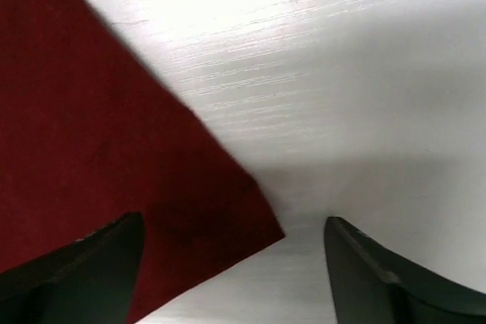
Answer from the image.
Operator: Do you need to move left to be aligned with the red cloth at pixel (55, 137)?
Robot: Yep
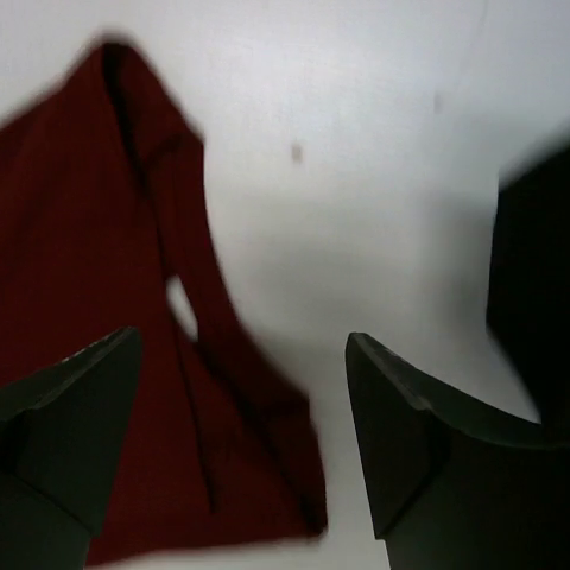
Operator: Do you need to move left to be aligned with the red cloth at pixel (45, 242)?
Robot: Yep
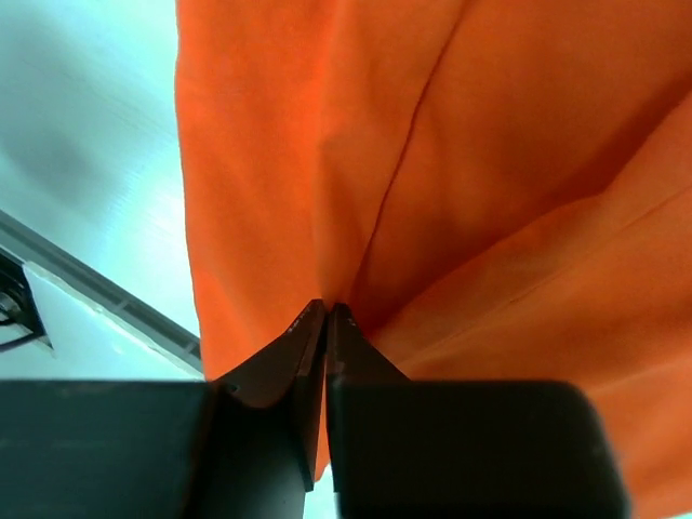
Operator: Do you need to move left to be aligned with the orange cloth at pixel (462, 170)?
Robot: Nope
